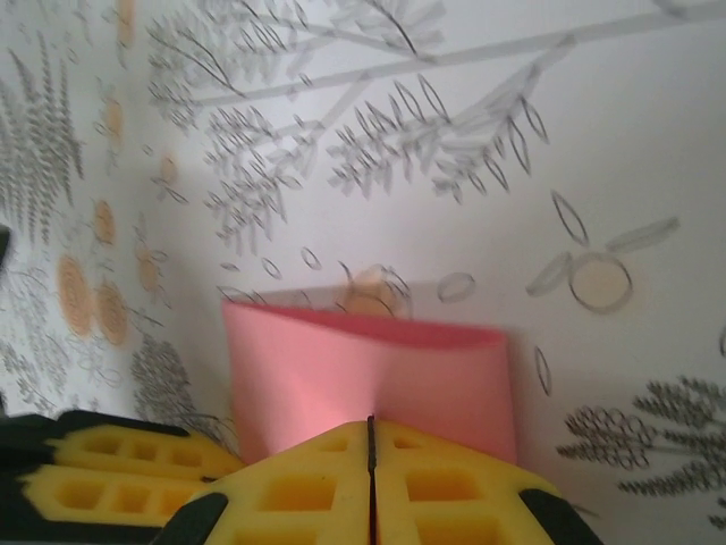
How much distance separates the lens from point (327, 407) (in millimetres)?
106

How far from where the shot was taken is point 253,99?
11.6cm

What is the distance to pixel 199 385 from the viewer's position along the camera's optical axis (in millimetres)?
153

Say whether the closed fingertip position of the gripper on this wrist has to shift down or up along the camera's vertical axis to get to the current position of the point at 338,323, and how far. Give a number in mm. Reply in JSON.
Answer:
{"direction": "up", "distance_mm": 24}

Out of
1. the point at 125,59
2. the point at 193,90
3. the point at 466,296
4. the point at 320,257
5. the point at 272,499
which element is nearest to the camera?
the point at 272,499

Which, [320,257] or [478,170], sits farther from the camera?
[320,257]

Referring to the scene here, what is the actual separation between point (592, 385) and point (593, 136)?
0.133 feet

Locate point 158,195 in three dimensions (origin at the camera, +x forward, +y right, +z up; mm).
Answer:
(153, -72, 26)

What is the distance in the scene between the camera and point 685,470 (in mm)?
67

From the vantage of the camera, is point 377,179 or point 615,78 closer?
point 615,78

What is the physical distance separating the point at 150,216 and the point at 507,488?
0.146 m

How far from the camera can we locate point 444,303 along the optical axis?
8.9 centimetres

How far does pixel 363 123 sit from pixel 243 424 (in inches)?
3.87

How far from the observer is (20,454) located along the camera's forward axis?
115mm

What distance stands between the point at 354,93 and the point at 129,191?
111mm

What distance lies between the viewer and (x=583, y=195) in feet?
0.233

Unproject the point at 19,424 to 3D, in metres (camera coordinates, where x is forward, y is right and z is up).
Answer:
(0.124, -0.098, -0.043)

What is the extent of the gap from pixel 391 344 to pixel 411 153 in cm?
3.9

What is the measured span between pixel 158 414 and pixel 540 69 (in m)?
0.177

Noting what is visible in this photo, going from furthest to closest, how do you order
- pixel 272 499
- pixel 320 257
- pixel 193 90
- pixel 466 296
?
pixel 193 90, pixel 320 257, pixel 466 296, pixel 272 499

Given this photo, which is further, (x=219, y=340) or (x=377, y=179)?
(x=219, y=340)

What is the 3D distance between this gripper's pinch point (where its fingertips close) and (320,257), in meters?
0.044

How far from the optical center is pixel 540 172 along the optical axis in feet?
0.244

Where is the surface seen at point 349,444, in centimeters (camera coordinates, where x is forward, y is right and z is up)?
(7.8, -0.3, -3.0)

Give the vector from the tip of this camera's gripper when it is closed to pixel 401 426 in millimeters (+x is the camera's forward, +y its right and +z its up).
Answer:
(-8, 6, 6)

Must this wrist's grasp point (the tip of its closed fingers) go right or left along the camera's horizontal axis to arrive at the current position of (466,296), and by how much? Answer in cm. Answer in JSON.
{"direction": "right", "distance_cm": 1.8}

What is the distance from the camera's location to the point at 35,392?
0.279 meters
